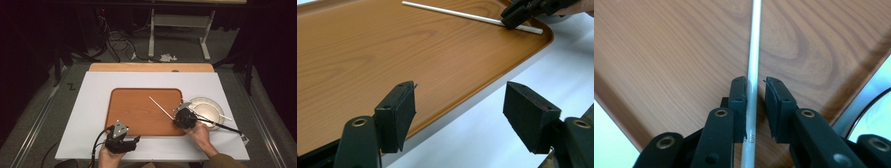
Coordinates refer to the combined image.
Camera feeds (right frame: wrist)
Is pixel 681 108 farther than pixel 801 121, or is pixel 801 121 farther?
pixel 681 108

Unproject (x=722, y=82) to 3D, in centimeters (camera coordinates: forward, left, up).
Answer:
(11.5, 1.5, 0.1)

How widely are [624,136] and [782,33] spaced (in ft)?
0.462

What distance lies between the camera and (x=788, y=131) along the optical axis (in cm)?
7.6

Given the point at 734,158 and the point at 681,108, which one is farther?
the point at 681,108

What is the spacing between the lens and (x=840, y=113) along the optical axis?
10.2 cm

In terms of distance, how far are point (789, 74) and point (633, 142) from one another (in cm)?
11.6

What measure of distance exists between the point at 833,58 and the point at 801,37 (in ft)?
0.102

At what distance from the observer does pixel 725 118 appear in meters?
0.066

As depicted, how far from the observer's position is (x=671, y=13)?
0.408 feet

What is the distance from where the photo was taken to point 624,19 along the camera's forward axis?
4.78 inches

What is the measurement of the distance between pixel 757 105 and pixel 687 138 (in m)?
0.047

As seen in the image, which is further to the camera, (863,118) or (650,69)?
(650,69)

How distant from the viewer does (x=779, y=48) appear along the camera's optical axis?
123 millimetres

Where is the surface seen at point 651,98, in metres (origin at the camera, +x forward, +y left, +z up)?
(0.110, 0.065, -0.010)

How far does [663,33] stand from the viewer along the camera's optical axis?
0.120m

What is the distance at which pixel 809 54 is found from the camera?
123 mm

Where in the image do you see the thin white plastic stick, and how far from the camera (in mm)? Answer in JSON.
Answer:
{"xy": [753, 70], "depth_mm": 114}
